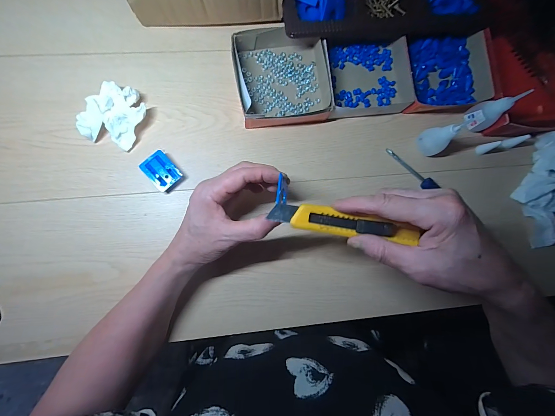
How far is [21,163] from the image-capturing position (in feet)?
1.142

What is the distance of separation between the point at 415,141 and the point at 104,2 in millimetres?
480

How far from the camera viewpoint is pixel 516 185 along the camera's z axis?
0.398 metres

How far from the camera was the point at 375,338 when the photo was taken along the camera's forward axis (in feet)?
1.504

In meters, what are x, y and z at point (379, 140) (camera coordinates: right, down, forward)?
(0.148, -0.099, 0.395)

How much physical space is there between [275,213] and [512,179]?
38.9 centimetres

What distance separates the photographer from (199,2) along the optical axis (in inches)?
13.52

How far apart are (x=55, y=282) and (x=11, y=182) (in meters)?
0.138

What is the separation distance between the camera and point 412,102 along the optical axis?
36.9 cm

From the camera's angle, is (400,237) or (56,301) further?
(56,301)

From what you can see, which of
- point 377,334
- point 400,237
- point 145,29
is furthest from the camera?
point 377,334

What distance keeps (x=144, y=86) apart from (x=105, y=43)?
8.3 centimetres

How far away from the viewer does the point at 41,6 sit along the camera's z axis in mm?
372

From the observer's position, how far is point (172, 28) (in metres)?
0.383

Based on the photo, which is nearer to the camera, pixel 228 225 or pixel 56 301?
pixel 228 225

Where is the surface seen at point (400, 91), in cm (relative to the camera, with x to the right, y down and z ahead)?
(17.7, -16.8, 39.4)

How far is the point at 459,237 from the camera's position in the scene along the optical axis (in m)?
0.205

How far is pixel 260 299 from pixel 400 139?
0.300m

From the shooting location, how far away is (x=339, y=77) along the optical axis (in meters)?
0.397

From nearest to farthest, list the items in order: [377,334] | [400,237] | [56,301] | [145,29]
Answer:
[400,237] → [56,301] → [145,29] → [377,334]

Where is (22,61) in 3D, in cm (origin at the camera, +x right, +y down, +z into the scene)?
(-33.0, -19.0, 35.4)

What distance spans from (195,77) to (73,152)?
0.622ft

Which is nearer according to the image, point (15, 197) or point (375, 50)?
point (15, 197)
